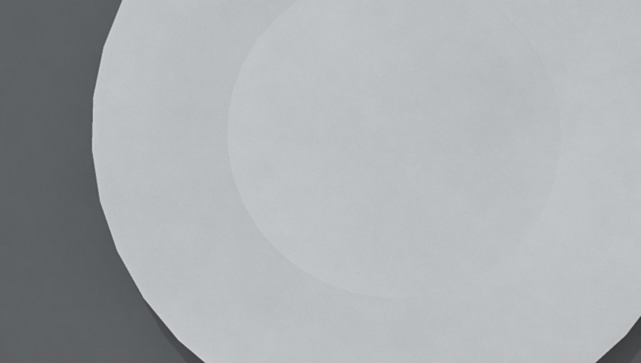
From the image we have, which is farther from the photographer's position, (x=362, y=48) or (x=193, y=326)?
(x=362, y=48)

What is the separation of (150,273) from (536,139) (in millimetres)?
138

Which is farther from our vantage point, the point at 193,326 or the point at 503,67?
the point at 503,67

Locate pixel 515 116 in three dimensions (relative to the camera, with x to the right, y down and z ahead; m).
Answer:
(0.067, -0.022, 0.387)

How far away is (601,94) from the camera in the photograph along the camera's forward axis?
0.382 m

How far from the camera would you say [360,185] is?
383mm

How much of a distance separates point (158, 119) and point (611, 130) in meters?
0.153

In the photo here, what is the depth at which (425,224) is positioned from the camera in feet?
1.248

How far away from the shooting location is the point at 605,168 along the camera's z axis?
14.87 inches

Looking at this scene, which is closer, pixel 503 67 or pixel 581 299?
pixel 581 299

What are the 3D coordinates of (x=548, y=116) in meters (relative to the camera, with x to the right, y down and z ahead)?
(0.078, -0.022, 0.387)

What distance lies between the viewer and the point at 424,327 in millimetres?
370

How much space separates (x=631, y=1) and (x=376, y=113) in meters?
0.094

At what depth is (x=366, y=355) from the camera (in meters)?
0.365

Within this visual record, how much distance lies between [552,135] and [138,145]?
0.140m

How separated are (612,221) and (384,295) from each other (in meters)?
0.079

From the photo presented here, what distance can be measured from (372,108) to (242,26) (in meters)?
0.053

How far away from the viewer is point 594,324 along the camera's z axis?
0.360 m

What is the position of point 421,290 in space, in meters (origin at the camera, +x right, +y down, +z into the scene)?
(0.034, 0.037, 0.377)

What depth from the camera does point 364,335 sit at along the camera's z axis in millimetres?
369

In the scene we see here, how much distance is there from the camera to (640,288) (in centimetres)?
36.1
